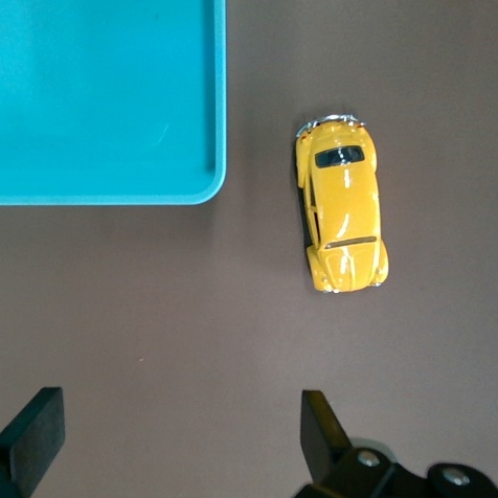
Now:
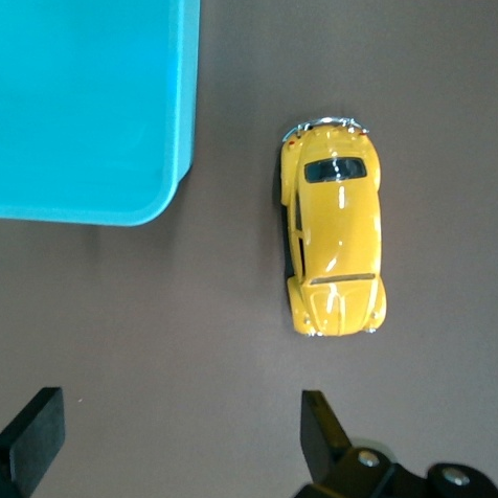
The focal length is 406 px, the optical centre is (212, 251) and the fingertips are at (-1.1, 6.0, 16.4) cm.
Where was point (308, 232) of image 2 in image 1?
[321, 207]
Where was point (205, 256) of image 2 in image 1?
[238, 233]
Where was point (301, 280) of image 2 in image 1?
[318, 246]
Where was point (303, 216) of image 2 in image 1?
[316, 194]
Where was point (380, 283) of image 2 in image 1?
[381, 244]
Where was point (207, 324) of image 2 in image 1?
[242, 289]
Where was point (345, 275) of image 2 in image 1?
[352, 239]
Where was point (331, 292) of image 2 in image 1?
[343, 255]
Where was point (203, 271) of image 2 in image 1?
[237, 245]
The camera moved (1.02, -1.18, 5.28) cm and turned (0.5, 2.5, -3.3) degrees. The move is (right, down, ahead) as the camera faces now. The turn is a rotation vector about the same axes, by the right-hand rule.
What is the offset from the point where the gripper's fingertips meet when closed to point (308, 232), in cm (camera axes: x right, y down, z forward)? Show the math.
Match in image 1: (321, 207)
Lens distortion: small
Corrected for the turn = (321, 207) rotated by (-0.5, -2.5, 3.3) degrees = (304, 217)
Parallax in y = 217 - 232 = -15 px
Pixels from centre = 217 - 251 = -34 px
Depth = (focal length * move down - pixels from centre * move ahead) / parallax = (406 * (-1.18) - (-34) * 5.28) / (-15) = (-479.08 - (-179.52)) / (-15) = -299.56 / (-15) = 20.0 cm
Right of the camera = (x - centre x) * depth / focal length = (308 - 212) * 20.0 / 406 = 4.7 cm
Down from the camera = (y - centre y) * depth / focal length = (232 - 251) * 20.0 / 406 = -0.9 cm
Offset = (right, down, depth) - fingertips = (4.7, -0.9, 20.0) - (-1.1, 6.0, 16.4) = (5.8, -6.9, 3.6) cm
Would closing now pinch that exact spot? no
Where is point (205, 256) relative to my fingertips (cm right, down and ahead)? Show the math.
Match in image 1: (238, 233)
Lens distortion: small
Corrected for the turn = (238, 233) rotated by (-0.5, -2.5, 3.3) degrees = (221, 238)
Parallax in y = 238 - 256 = -18 px
Pixels from centre = 238 - 251 = -13 px
Depth = (focal length * move down - pixels from centre * move ahead) / parallax = (406 * (-1.18) - (-13) * 5.28) / (-18) = (-479.08 - (-68.64)) / (-18) = -410.44 / (-18) = 22.8 cm
Right of the camera = (x - centre x) * depth / focal length = (205 - 212) * 22.8 / 406 = -0.4 cm
Down from the camera = (y - centre y) * depth / focal length = (256 - 251) * 22.8 / 406 = 0.3 cm
Offset = (right, down, depth) - fingertips = (-0.4, 0.3, 22.8) - (-1.1, 6.0, 16.4) = (0.7, -5.7, 6.4) cm
Would closing now pinch that exact spot? no
